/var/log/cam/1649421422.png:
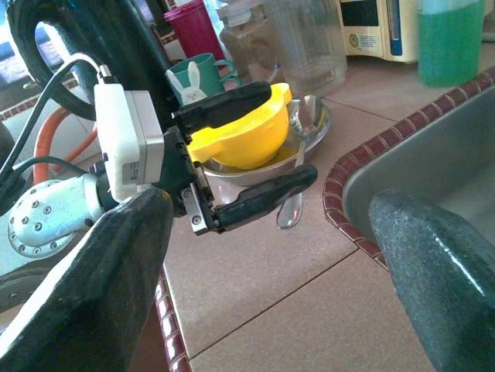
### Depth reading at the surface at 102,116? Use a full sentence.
The range from the camera to the surface at 102,116 is 153 mm.

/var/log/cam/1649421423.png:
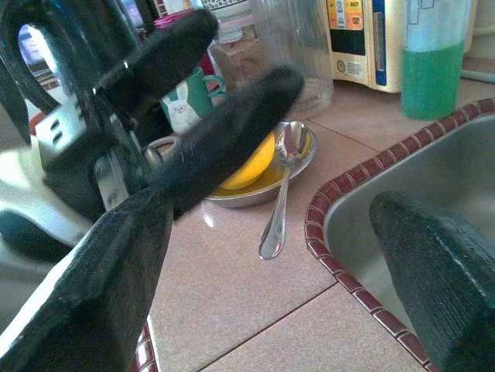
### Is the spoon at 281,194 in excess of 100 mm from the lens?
yes

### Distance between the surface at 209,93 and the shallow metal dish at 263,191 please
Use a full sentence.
From the surface at 209,93 to the shallow metal dish at 263,191 it is 246 mm.

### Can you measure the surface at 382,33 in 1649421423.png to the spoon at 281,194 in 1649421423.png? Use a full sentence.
The spoon at 281,194 in 1649421423.png lies at a distance from the surface at 382,33 in 1649421423.png of about 247 mm.

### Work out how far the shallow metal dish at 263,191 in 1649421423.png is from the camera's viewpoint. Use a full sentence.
The camera sees the shallow metal dish at 263,191 in 1649421423.png at a depth of 312 mm.

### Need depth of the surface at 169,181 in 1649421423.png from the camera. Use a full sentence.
The z-distance from the camera to the surface at 169,181 in 1649421423.png is 113 mm.

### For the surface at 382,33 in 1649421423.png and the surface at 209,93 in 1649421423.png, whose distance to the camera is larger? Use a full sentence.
Ranking the surface at 382,33 in 1649421423.png and the surface at 209,93 in 1649421423.png by depth, the farther comes out as the surface at 209,93 in 1649421423.png.

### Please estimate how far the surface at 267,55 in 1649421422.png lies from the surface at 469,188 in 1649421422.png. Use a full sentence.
The surface at 267,55 in 1649421422.png and the surface at 469,188 in 1649421422.png sit about 339 mm from each other.

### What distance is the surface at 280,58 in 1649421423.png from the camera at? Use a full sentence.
The surface at 280,58 in 1649421423.png is at a depth of 438 mm.

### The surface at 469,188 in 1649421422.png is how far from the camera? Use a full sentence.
Seen from the camera, the surface at 469,188 in 1649421422.png lies at a depth of 399 mm.

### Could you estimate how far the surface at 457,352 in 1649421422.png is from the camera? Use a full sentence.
The range from the camera to the surface at 457,352 in 1649421422.png is 64 mm.

